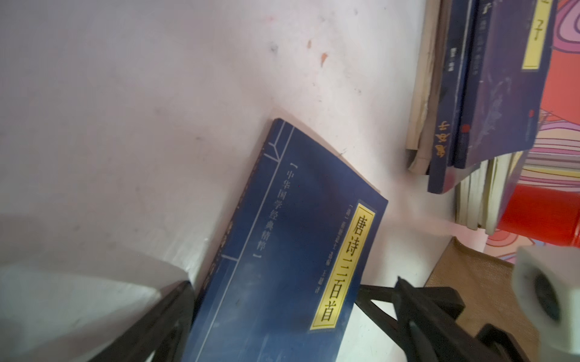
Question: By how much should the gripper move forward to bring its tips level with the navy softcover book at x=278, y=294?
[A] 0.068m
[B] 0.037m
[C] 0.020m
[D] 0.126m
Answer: C

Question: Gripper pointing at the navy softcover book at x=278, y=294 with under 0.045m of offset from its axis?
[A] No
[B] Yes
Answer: B

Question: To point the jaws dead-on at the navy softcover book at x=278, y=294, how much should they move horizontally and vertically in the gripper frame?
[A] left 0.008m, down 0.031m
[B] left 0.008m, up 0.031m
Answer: A

